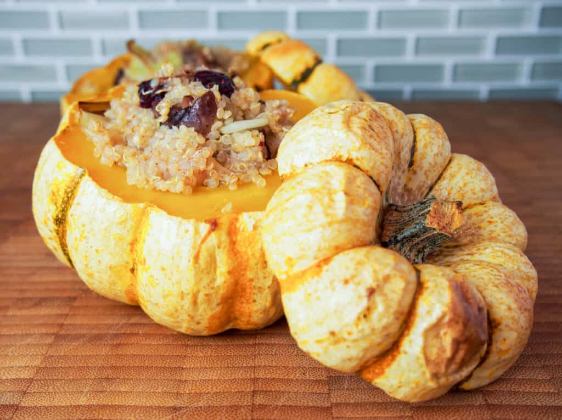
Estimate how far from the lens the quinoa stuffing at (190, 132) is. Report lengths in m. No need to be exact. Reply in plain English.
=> The distance from the camera to the quinoa stuffing at (190, 132) is 0.26 meters.
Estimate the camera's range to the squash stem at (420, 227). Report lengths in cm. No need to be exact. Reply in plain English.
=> The distance between the lens and the squash stem at (420, 227) is 25 centimeters.
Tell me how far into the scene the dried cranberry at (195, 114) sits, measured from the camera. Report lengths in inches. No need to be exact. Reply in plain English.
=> Relative to the camera, the dried cranberry at (195, 114) sits at a depth of 10 inches.
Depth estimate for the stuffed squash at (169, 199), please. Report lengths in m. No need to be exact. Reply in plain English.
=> The stuffed squash at (169, 199) lies at roughly 0.26 meters from the camera.
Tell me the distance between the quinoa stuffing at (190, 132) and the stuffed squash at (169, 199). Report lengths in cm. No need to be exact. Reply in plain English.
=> In the real scene, the quinoa stuffing at (190, 132) and the stuffed squash at (169, 199) are separated by 2 centimeters, point to point.
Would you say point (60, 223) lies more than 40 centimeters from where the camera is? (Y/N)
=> N
